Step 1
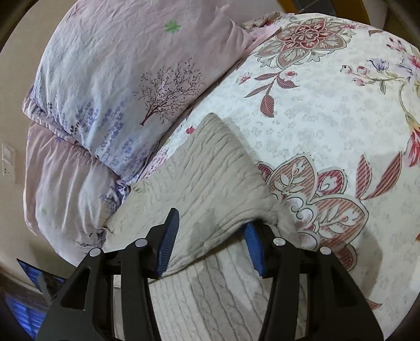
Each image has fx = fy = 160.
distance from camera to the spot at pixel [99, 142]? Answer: About 26.2 centimetres
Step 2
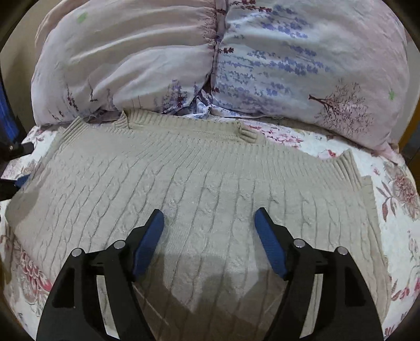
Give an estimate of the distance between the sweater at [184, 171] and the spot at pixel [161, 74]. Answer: About 14.1 centimetres
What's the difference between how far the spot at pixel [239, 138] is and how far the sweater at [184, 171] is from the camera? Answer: About 4.6 centimetres
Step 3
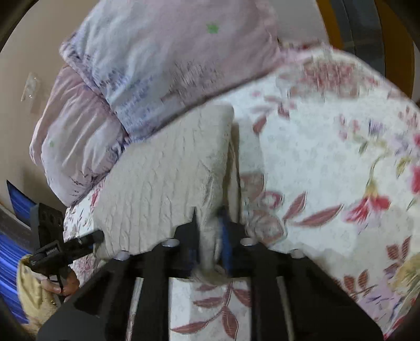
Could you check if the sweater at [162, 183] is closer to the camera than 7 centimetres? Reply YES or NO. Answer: NO
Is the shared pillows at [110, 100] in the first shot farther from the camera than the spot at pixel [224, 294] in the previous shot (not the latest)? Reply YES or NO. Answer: YES
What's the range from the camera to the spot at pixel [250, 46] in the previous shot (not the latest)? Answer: About 16.6 centimetres
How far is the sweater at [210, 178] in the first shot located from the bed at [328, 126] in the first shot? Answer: About 11.8 centimetres
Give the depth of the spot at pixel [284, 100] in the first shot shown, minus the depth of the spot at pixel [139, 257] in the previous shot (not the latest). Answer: 8.0 centimetres
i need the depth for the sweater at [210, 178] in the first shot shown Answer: About 15.3 centimetres
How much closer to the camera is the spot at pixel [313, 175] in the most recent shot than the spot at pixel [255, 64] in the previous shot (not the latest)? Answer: 4.3 centimetres
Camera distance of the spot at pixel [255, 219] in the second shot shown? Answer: About 10.9 centimetres
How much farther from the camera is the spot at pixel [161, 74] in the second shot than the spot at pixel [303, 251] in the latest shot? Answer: 7.8 centimetres
